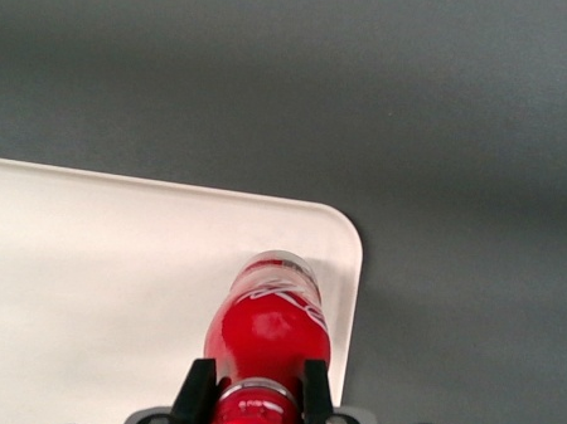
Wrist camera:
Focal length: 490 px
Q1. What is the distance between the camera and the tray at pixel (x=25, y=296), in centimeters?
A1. About 34.3 centimeters

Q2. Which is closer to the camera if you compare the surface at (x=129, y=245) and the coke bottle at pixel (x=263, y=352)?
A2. The coke bottle at pixel (x=263, y=352)

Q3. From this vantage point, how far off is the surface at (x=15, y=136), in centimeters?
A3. About 34.4 centimeters

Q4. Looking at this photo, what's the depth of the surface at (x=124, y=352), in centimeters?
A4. About 33.9 centimeters

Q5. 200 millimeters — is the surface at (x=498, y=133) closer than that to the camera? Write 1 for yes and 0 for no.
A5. 0

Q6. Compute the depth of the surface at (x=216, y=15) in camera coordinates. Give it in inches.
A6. About 13.3 inches

